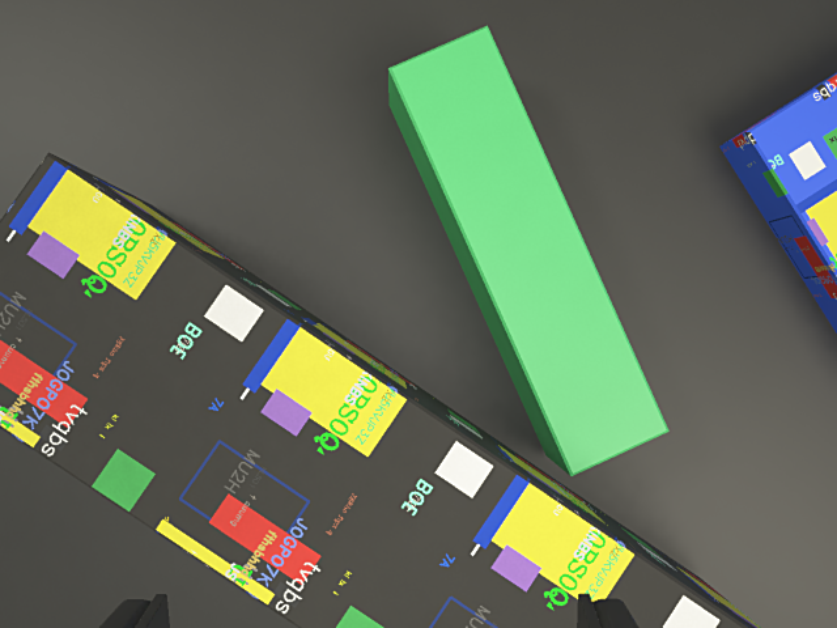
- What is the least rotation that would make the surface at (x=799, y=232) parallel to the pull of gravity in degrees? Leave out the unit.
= 1
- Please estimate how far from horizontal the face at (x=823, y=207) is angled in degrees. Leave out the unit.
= 0
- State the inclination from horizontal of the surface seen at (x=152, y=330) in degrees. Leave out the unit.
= 0
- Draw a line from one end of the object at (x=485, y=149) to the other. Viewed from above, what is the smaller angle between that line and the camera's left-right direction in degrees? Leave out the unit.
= 66
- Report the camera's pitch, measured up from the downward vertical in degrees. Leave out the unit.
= 2
